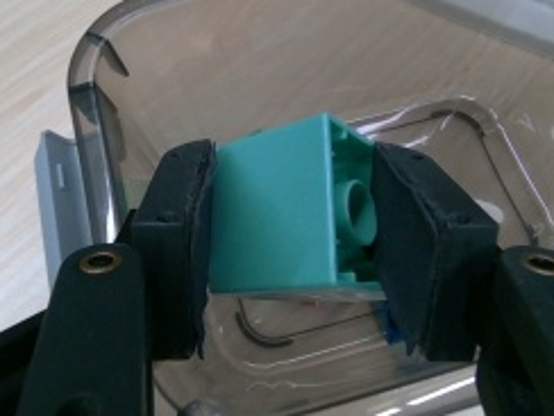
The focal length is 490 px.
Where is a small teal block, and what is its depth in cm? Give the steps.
Pixel: (294, 210)
Endpoints: (295, 123), (295, 294)
Span in pixels = 294 - 123 = 171 px
Actual span: about 3.2 cm
Distance = focal length * actual span / span in pixels = 490 * 3.2 / 171 = 9.2 cm
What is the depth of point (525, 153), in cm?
29.7
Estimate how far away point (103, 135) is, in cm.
17.2
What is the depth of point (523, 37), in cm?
32.0
